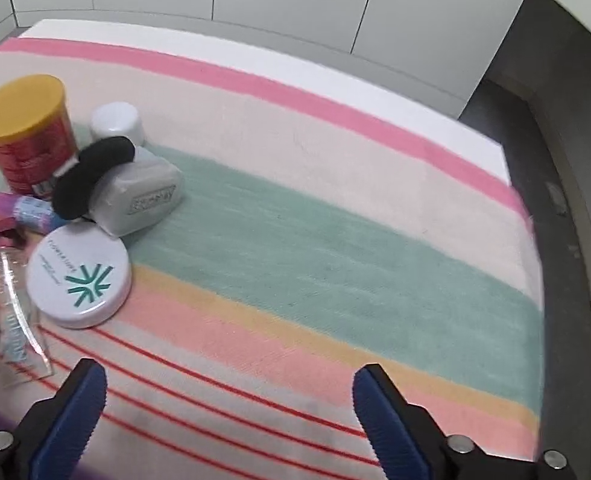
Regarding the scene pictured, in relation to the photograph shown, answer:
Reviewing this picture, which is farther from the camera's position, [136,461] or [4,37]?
[4,37]

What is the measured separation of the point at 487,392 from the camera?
19.4 cm

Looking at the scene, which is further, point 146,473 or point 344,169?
point 344,169

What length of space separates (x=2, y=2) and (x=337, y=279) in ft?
5.43

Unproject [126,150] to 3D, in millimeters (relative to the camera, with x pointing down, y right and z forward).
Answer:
(-45, -80, 164)

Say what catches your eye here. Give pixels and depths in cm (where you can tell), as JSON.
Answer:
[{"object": "clear case", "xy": [140, 193]}, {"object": "white round compact", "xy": [81, 275], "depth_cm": 15.6}, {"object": "yellow lid", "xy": [19, 107], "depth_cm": 14.9}]

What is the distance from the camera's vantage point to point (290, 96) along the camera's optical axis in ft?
0.94

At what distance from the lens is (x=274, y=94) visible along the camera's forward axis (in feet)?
0.93

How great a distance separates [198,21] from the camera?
1061 millimetres

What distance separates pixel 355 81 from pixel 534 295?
0.786 feet

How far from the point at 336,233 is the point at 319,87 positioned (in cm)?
15.0

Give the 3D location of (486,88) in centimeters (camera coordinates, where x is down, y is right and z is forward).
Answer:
(-69.6, 90.8, 144.9)

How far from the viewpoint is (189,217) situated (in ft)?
0.68

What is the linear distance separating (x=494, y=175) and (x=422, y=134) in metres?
0.08

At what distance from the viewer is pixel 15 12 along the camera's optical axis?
990 mm

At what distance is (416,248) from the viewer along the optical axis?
234 mm

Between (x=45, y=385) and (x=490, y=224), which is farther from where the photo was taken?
(x=490, y=224)

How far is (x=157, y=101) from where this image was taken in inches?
10.00
